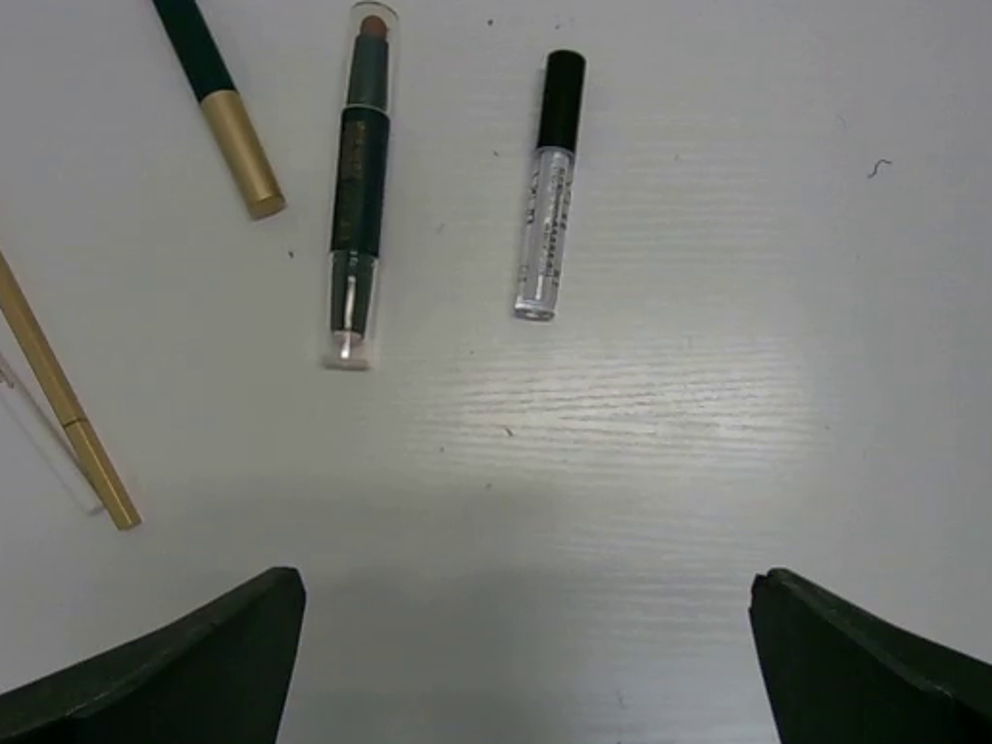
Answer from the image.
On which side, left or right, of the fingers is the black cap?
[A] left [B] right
[B]
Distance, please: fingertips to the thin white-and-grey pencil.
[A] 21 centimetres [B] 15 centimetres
[A]
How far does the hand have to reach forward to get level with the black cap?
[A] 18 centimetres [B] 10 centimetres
[A]
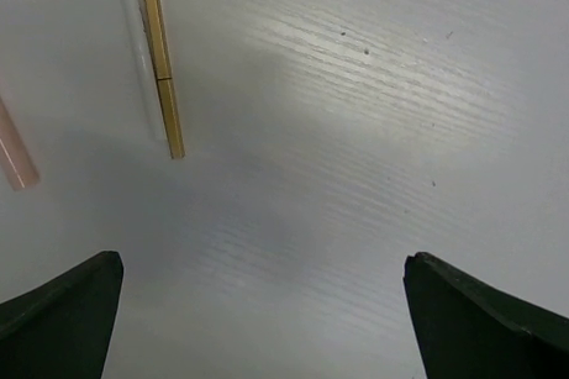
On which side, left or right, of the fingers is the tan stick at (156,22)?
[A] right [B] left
[B]
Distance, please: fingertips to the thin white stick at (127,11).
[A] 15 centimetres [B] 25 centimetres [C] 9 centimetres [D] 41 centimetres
[A]
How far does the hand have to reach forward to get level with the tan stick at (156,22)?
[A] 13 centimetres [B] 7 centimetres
[A]
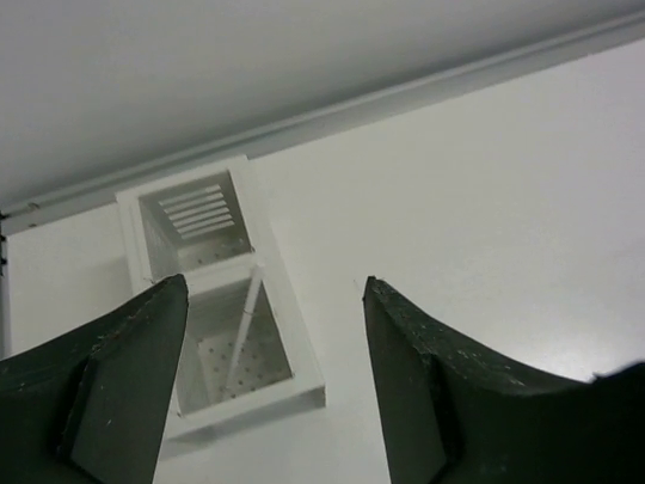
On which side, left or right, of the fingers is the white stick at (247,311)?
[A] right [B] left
[B]
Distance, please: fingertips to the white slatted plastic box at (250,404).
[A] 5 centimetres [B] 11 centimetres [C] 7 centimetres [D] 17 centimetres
[D]
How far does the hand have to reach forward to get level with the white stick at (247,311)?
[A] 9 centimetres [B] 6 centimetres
[A]
